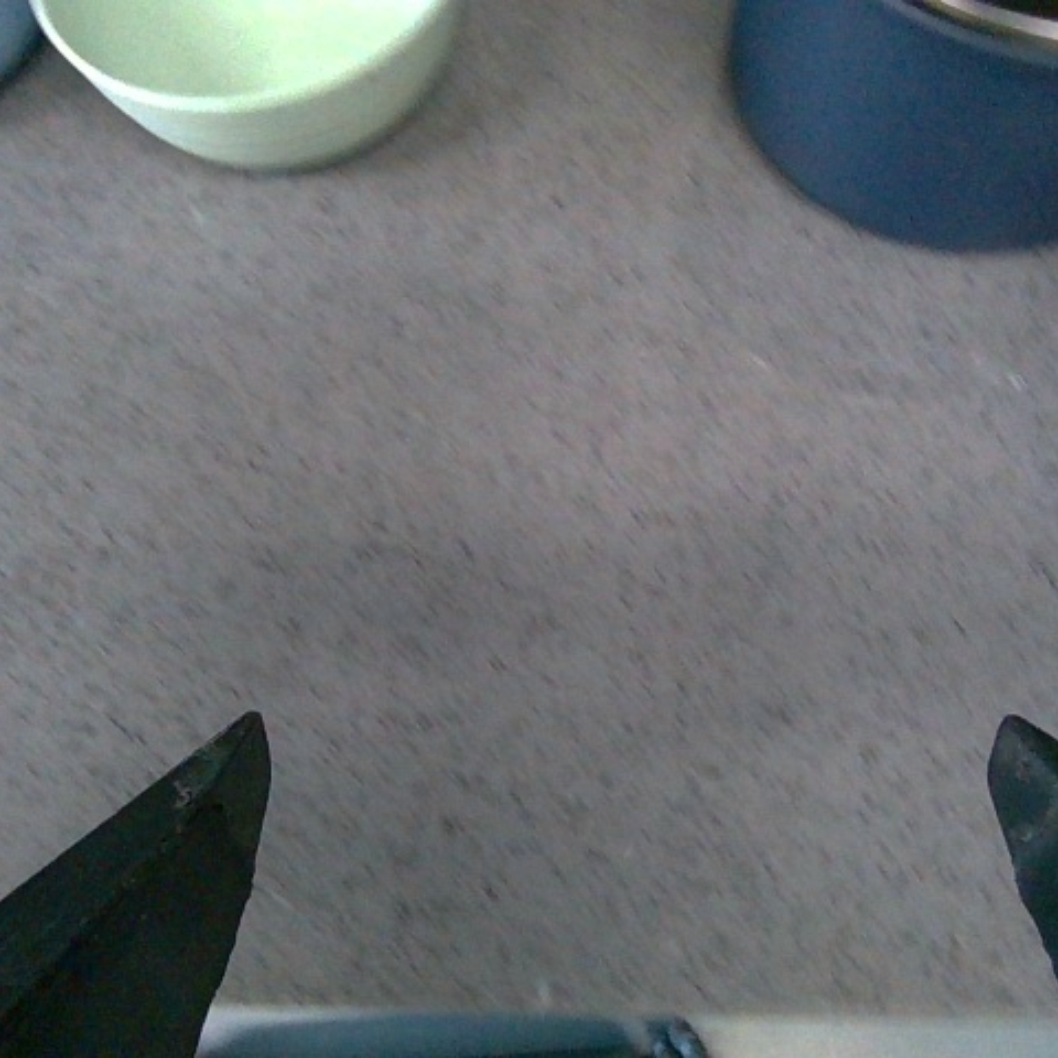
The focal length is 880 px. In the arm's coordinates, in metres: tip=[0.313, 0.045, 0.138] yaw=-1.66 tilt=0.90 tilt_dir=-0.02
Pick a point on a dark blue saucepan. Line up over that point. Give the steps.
Dark blue saucepan: pixel (948, 122)
Spot straight below the gripper: (604, 823)
Offset right in the picture ≈ 0.095 m
Offset up in the picture ≈ 0.179 m
Picture right, in the arm's axes = (cos(yaw), sin(yaw)) = (cos(-1.66), sin(-1.66)) = (-0.089, -0.996)
Picture up, in the arm's axes = (-sin(yaw), cos(yaw)) = (0.996, -0.089)
Move = offset right × picture right + offset up × picture up = 0.095 × (-0.089, -0.996) + 0.179 × (0.996, -0.089) = (0.170, -0.111) m
New position = tip + move = (0.313, 0.045) + (0.170, -0.111) = (0.483, -0.066) m
Length of the move = √(0.170² + (-0.111)²) = 0.203 m
Lined up before moving (within 0.02 m)? 0.203 ≥ 0.02, so no
